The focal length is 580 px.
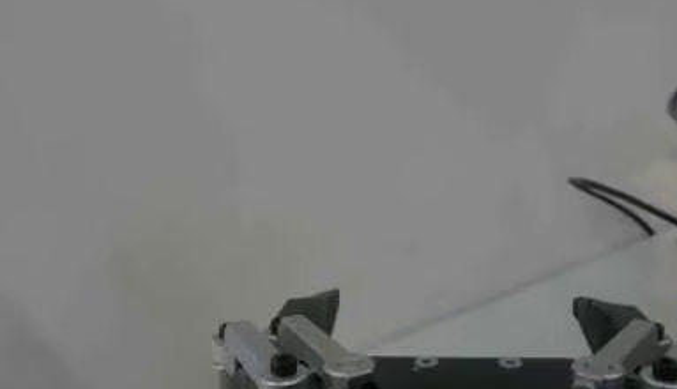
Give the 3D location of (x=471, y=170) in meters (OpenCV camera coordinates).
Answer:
(0.150, -0.027, 0.643)

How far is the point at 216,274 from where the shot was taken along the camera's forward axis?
675 mm

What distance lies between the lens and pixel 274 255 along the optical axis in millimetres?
669

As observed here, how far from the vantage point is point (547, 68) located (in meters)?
0.613

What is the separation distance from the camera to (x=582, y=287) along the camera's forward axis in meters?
0.633

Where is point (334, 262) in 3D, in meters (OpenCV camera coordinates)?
(-0.002, 0.076, 0.671)

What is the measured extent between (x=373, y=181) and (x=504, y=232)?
16.6 centimetres

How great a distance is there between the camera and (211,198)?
653 millimetres

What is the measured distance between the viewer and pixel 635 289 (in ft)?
1.939

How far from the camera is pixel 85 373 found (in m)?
0.706

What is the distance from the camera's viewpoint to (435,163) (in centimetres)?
64.1

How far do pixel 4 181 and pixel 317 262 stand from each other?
33.0cm

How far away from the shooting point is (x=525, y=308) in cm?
63.9

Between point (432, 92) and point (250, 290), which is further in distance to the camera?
point (250, 290)

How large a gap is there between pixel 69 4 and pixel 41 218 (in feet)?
0.730

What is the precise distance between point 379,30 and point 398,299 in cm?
30.6

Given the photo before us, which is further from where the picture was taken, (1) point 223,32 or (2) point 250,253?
(2) point 250,253

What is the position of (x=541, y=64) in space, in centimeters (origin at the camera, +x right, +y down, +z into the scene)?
(22.4, -14.3, 61.1)

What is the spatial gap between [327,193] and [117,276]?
24.4cm

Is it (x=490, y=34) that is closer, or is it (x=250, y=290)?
(x=490, y=34)

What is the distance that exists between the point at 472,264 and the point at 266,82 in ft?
1.019
